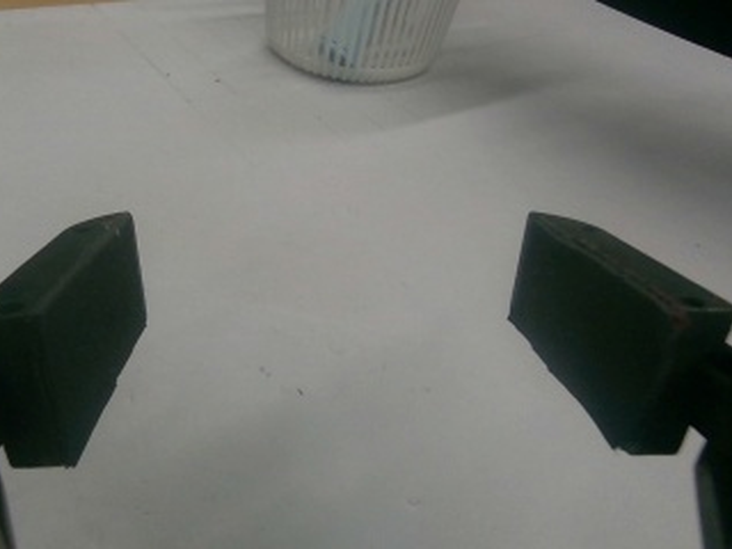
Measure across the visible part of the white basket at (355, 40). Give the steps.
Real size ~ 11.5 cm
Opposite edges: (268, 41), (440, 41)
Size in the image = 440 - 268 = 172 px
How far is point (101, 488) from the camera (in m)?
0.134
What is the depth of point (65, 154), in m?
0.231
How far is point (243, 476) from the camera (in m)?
0.142
